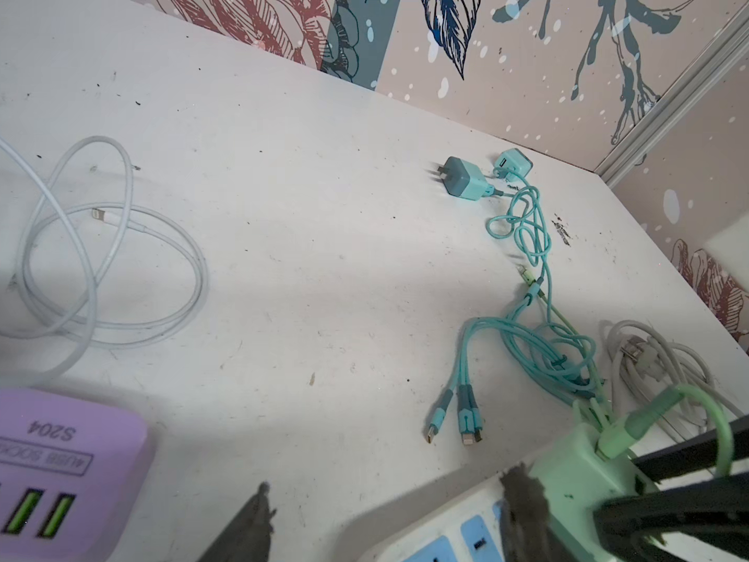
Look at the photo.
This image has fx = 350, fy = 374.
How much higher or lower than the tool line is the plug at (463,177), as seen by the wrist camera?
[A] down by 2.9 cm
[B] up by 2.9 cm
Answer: [B] up by 2.9 cm
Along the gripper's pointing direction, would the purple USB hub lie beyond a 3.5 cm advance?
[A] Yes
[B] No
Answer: [B] No
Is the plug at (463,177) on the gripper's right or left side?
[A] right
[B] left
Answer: [A] right
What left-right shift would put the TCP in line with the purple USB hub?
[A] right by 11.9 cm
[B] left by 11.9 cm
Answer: [B] left by 11.9 cm
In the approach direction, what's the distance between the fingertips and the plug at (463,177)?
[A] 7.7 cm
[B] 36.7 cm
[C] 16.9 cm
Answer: [B] 36.7 cm
